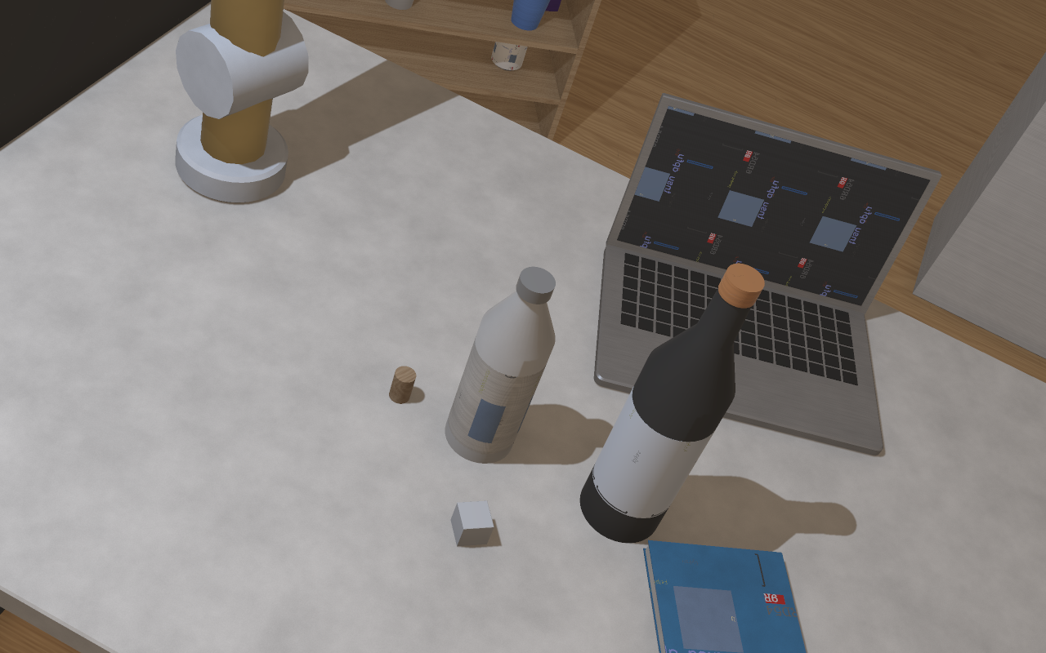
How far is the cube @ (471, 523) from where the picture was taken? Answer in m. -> 1.03
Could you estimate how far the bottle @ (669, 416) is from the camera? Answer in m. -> 0.97
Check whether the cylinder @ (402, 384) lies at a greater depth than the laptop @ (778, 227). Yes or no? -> No.
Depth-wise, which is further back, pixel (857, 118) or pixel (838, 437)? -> pixel (857, 118)
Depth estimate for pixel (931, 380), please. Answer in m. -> 1.35
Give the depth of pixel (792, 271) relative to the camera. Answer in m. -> 1.35
